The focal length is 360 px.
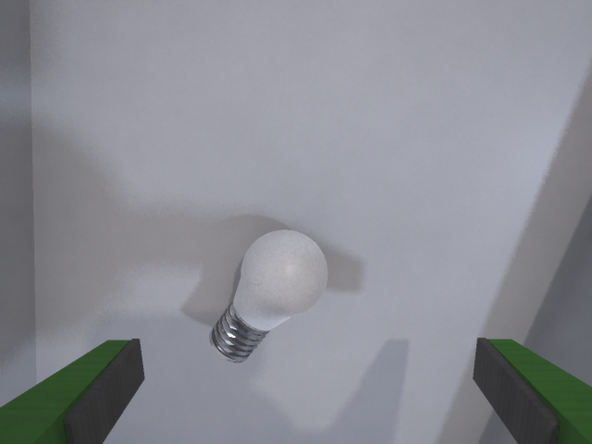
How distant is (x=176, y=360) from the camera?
0.15m

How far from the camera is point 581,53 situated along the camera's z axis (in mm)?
110

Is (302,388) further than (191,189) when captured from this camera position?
Yes

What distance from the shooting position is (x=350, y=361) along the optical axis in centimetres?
14.7

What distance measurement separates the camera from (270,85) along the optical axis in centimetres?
11.8

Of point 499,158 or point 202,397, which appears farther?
point 202,397

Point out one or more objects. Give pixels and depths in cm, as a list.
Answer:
- tray (319,146): 12.3 cm
- bulb (270,291): 10.8 cm

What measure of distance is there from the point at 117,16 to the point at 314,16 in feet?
0.20

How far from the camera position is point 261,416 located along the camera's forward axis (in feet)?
0.52

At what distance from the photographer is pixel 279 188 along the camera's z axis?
5.03 inches

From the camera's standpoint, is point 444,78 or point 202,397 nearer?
point 444,78

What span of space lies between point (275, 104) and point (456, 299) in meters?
0.10

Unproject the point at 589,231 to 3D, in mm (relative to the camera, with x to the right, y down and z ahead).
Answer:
(102, 3, 126)

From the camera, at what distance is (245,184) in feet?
0.42

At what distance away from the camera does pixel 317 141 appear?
122 mm

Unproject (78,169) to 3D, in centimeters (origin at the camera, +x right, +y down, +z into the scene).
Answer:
(-7.8, -1.9, 13.0)

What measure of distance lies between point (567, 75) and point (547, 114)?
0.01m

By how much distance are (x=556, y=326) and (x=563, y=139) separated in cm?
6.7
